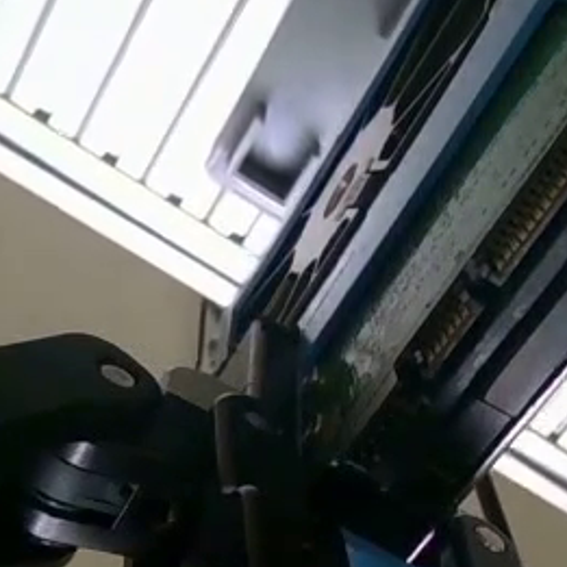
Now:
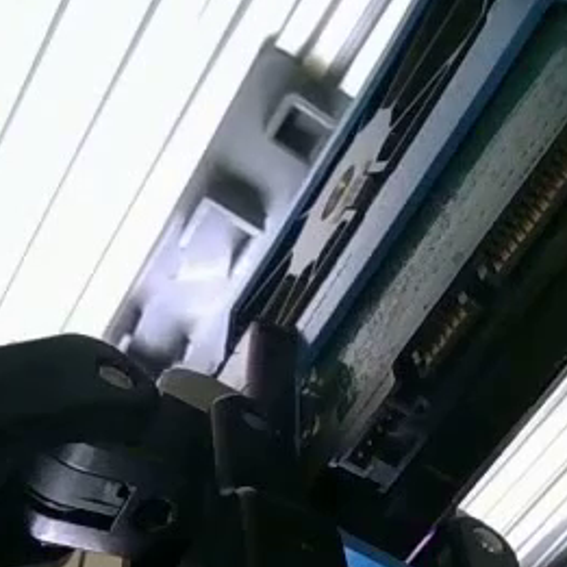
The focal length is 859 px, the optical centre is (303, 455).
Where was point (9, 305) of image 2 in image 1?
[107, 103]
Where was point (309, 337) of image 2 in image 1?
moved
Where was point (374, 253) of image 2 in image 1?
moved
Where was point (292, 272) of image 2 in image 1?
moved
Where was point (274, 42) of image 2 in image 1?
out of view
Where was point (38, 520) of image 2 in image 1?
on the gripper
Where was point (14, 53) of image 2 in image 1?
out of view
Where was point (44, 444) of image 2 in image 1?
on the gripper
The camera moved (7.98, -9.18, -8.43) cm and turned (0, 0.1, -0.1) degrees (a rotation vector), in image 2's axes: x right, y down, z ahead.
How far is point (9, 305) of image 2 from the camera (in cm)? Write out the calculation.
Same point in image 1: (107, 103)
Lens distortion: small
With the camera's turn undone = (107, 103) rotated by (0, -0.1, 0.1) degrees = (106, 103)
Shift in y = 103 − 305 = -202 px
Pixels from centre = 103 − 455 = -352 px
Depth = (focal length × move down − pixels from centre × move ahead) / shift = (859 × (-9.18) − (-352) × (-8.43)) / (-202) = (-7885.62 − 2967.36) / (-202) = -10852.98 / (-202) = 53.7 cm
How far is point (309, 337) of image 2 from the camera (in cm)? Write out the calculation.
Same point in image 1: it moved, so can't triangulate
Estimated depth ≈ 14.9 cm
